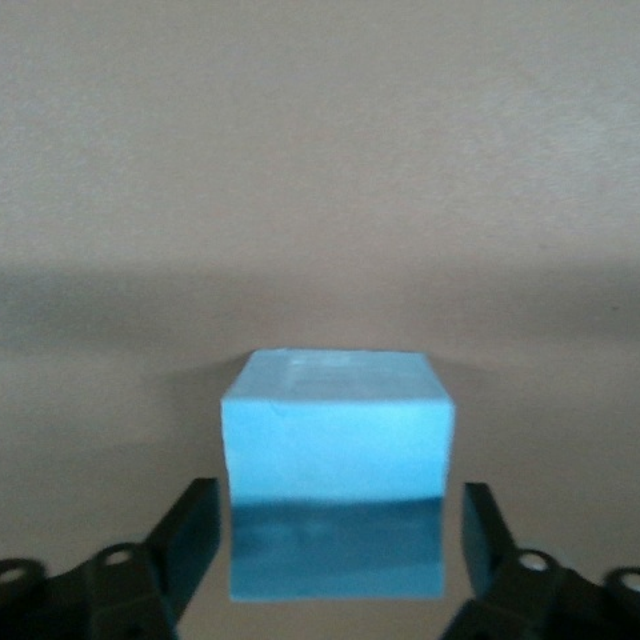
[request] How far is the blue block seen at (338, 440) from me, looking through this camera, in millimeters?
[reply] 140 mm
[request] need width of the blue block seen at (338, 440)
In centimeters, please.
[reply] 6.0 cm
